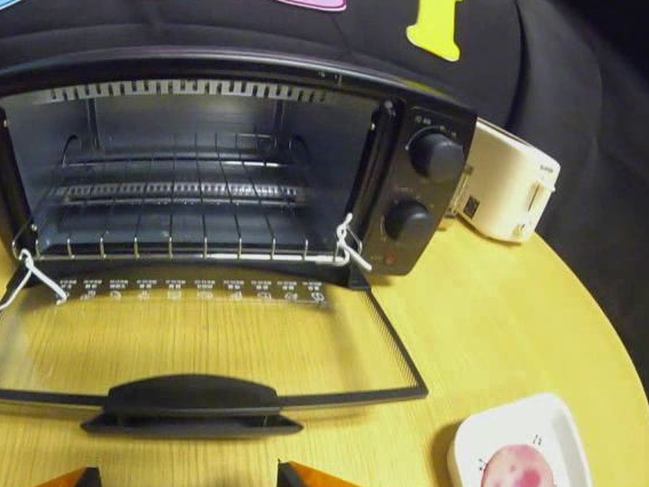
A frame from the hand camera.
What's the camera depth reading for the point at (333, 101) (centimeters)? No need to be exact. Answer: roughly 21 centimetres
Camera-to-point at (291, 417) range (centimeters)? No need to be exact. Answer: roughly 20 centimetres
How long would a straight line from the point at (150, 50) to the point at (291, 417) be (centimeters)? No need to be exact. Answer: roughly 26 centimetres
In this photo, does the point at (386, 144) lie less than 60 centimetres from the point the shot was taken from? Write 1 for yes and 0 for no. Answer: 1
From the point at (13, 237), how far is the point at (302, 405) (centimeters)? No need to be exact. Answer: roughly 24 centimetres
